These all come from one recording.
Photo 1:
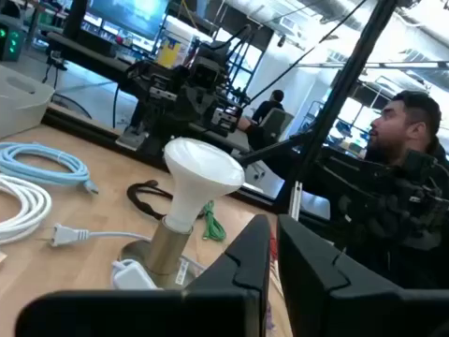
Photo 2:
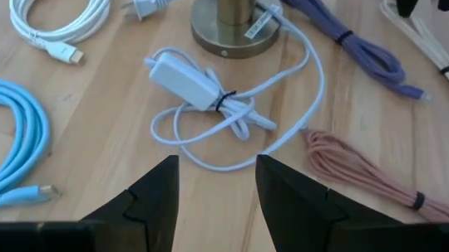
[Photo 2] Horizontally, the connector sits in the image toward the left.
